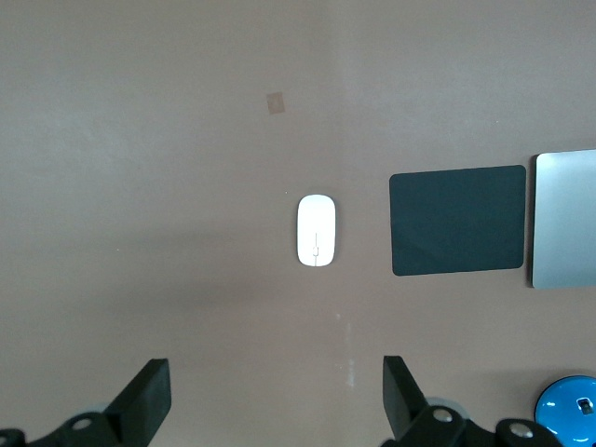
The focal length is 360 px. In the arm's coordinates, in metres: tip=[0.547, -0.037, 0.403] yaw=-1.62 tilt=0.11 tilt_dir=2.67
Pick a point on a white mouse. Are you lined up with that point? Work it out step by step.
White mouse: at (315, 209)
Going straight down, the gripper lands at: (306, 219)
Offset right in the image ≈ 0.014 m
Offset up in the image ≈ 0.016 m
Image right, in the arm's axes = (cos(yaw), sin(yaw)) = (cos(-1.62), sin(-1.62)) = (-0.049, -0.999)
Image up, in the arm's axes = (-sin(yaw), cos(yaw)) = (0.999, -0.049)
Move = offset right · image right + offset up · image up = 0.014 · (-0.049, -0.999) + 0.016 · (0.999, -0.049) = (0.015, -0.015) m
New position = tip + move = (0.547, -0.037) + (0.015, -0.015) = (0.562, -0.052) m
Length of the move = √(0.015² + (-0.015)²) = 0.021 m
Lined up (within 0.02 m)? 0.021 ≥ 0.02, so no
